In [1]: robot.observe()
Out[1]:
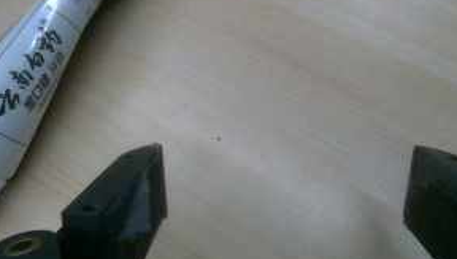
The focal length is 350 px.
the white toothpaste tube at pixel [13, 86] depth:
11.9 cm
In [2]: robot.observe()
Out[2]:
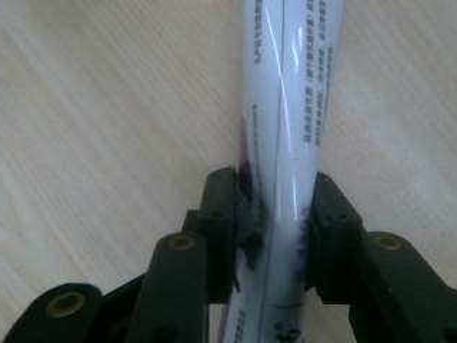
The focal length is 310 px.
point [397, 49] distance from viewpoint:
11.2 cm
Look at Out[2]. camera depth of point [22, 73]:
12.7 cm
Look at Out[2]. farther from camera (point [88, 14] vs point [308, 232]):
point [88, 14]
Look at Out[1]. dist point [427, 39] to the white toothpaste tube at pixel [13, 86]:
16.3 cm
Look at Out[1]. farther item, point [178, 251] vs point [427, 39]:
point [427, 39]
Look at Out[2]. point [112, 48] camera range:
12.2 cm
